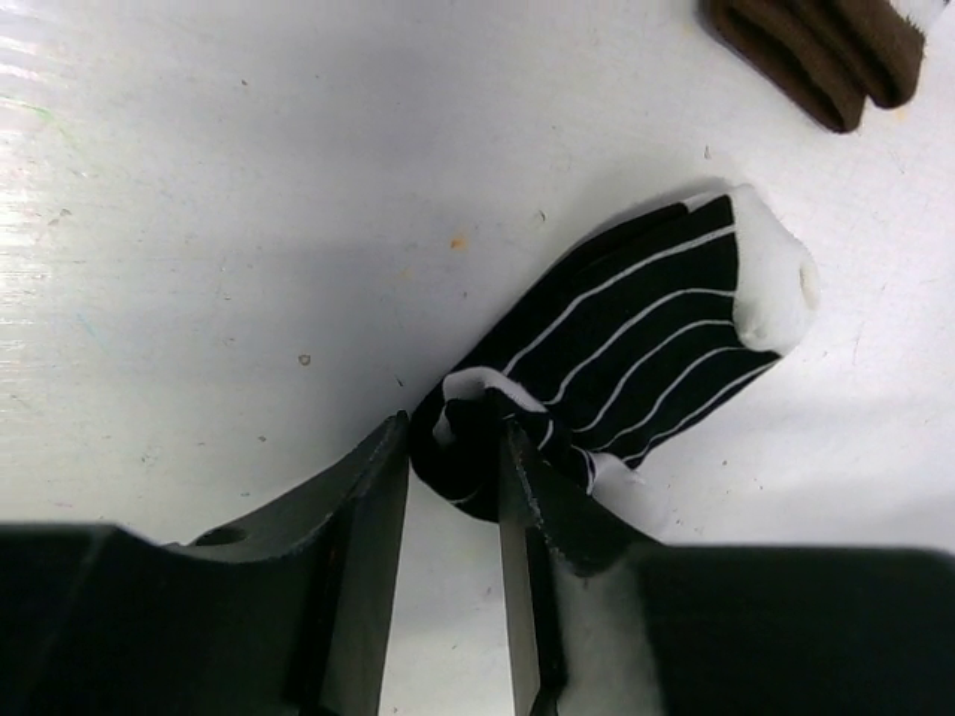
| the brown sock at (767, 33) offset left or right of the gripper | Right 7.1cm |
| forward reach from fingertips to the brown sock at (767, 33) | 6.0cm |
